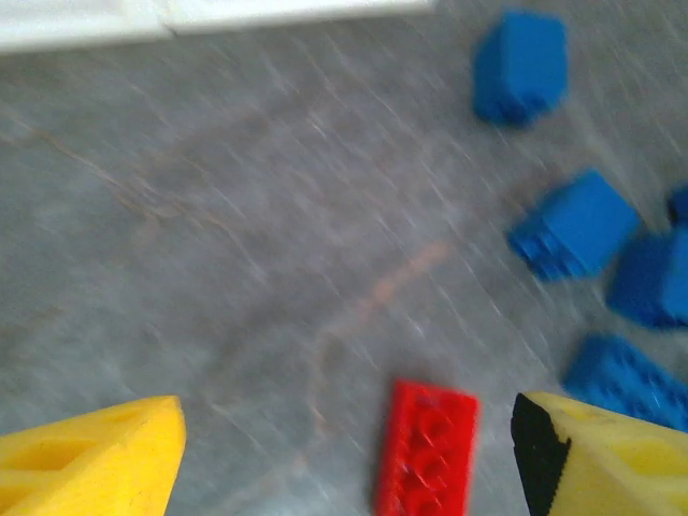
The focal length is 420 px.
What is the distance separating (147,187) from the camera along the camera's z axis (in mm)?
189

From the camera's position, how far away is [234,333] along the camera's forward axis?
186mm

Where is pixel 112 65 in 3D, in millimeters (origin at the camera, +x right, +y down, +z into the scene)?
(-105, -90, 195)

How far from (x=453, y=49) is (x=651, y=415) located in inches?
8.08

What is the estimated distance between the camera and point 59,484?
59 mm

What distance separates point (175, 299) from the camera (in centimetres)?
18.4

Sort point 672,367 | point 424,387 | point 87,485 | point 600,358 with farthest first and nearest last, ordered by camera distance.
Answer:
point 672,367, point 600,358, point 424,387, point 87,485

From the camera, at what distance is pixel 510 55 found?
0.195 m

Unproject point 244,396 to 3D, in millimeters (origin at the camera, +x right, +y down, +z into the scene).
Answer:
(-41, 60, 183)

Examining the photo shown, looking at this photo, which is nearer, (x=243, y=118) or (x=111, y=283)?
(x=111, y=283)

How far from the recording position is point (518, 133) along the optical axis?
0.226 metres

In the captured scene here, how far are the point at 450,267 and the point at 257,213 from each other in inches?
3.82

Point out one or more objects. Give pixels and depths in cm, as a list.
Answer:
- red brick [429,449]: 17.3 cm

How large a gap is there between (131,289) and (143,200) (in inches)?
1.58

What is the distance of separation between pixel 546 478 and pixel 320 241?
0.139 metres

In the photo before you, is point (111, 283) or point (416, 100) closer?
point (111, 283)

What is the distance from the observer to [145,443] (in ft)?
0.263

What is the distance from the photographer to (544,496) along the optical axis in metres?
0.079
